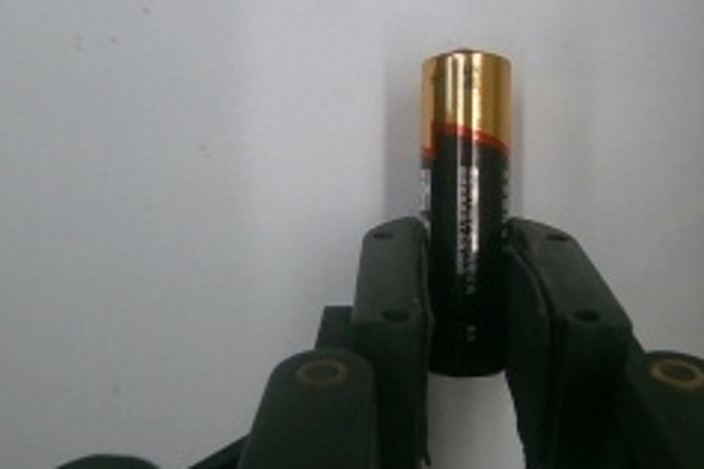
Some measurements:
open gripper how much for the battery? approx. 0.5 inches
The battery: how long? approx. 1.8 inches
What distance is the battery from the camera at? approx. 3.4 inches
